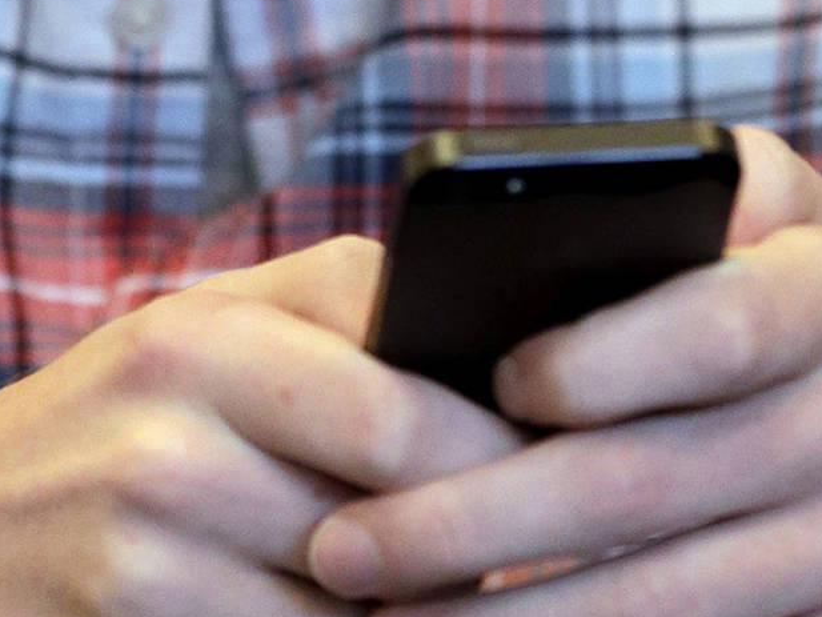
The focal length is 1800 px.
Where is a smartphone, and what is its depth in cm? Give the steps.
Pixel: (541, 235)
Endpoints: (376, 308), (734, 148)
Size in the image = sqrt((734 - 376)^2 + (308 - 148)^2) = 392 px
Real size: about 6.7 cm
Depth = focal length * real size / size in the image = 1800 * 6.7 / 392 = 30.8 cm
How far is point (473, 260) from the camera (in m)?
0.313
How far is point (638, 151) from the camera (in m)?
0.297
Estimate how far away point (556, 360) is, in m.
0.325
